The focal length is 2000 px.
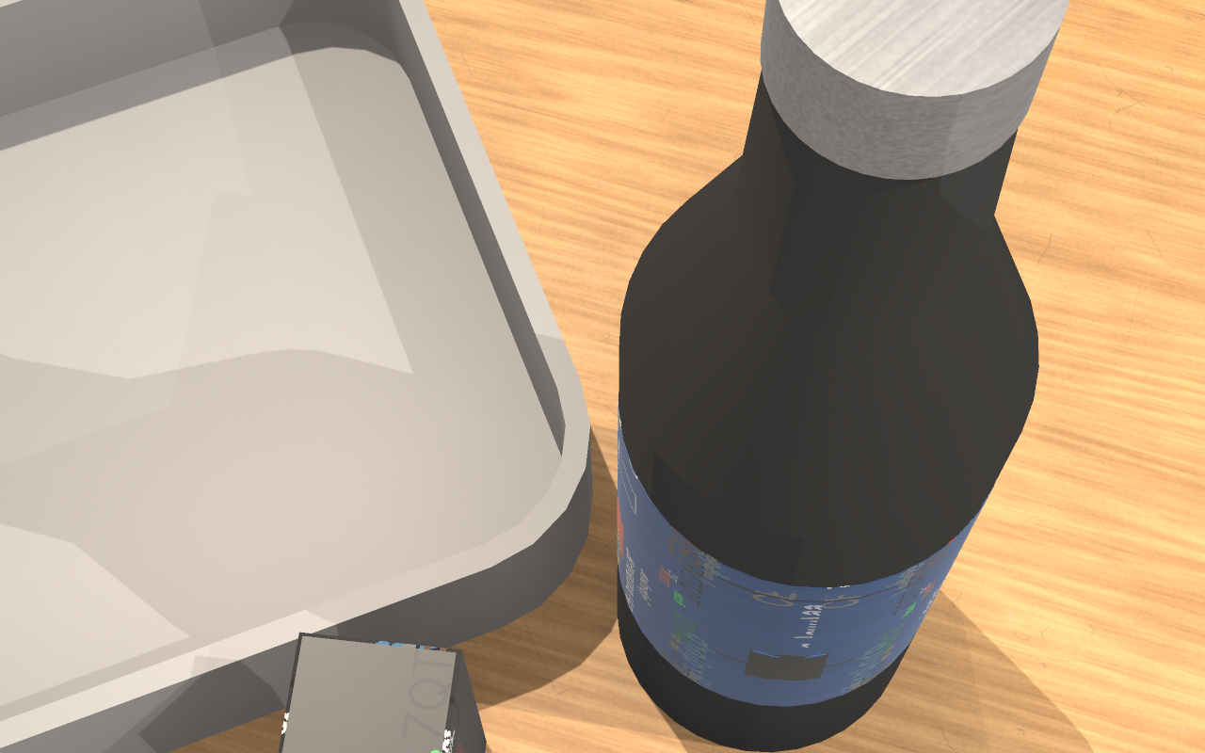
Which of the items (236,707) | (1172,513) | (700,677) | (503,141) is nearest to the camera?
(700,677)

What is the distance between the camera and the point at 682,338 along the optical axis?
26.6 cm

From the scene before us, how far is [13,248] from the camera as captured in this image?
1.452 feet

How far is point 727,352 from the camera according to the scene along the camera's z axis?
0.26 metres

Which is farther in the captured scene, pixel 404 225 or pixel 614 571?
pixel 404 225

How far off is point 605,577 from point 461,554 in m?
0.05

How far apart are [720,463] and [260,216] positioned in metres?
0.20

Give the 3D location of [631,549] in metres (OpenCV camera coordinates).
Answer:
(0.005, 0.029, 0.339)

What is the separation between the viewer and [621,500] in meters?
0.33

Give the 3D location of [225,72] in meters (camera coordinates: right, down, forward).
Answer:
(-0.087, -0.070, 0.460)

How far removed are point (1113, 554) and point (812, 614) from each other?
132mm

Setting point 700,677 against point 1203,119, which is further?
point 1203,119

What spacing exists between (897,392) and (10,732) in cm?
19.1

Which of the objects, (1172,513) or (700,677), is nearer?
(700,677)

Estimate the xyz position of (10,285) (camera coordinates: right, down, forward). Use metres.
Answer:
(-0.130, -0.020, 0.439)

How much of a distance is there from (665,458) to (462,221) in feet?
0.58

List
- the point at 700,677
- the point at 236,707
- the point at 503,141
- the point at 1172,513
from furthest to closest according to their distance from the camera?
the point at 503,141 → the point at 1172,513 → the point at 236,707 → the point at 700,677

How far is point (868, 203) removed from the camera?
0.22 meters

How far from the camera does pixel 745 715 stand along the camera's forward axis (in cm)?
37.5

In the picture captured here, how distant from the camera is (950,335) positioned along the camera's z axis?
25.0 cm

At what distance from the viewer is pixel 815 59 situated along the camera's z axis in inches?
7.76

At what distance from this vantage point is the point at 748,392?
25.8cm

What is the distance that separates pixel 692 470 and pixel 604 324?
0.542 ft
